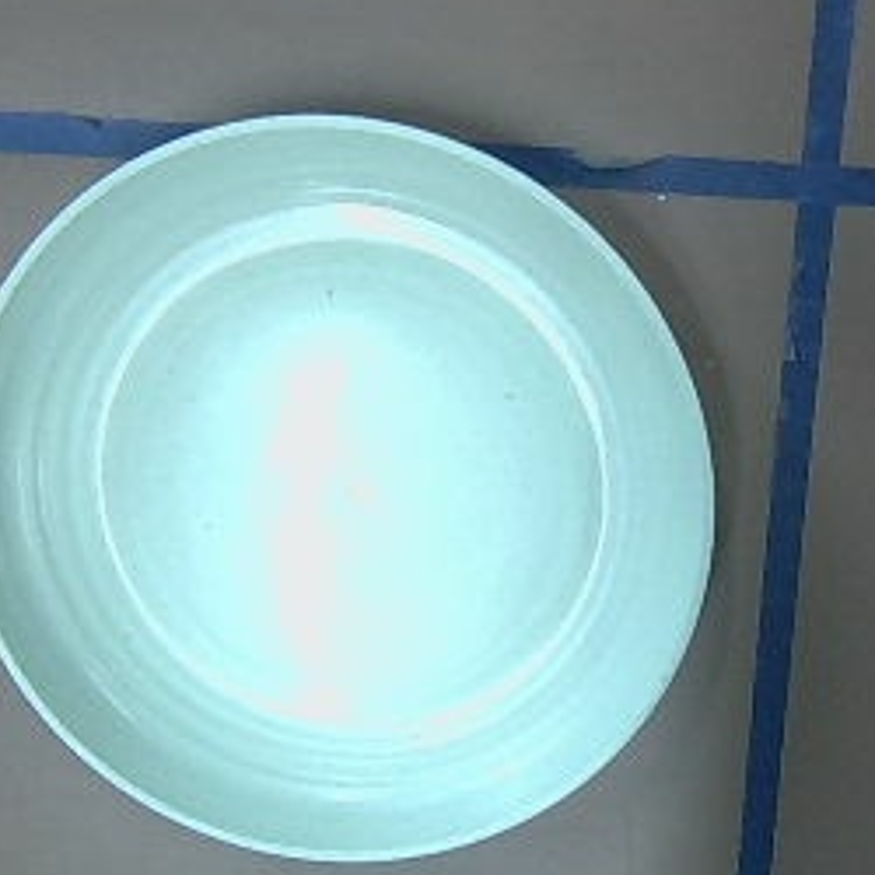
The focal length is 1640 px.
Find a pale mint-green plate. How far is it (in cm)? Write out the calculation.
Pixel: (330, 449)
Edge pixels: (332, 117), (332, 859)
Apparent size = 859 − 117 = 742 px
Real size ≈ 19.3 cm
Distance from the camera = focal length × real size ÷ apparent size = 1640 × 19.3 ÷ 742 = 42.7 cm
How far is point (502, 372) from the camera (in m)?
0.43
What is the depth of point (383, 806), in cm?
44.8
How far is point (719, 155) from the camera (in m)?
0.42
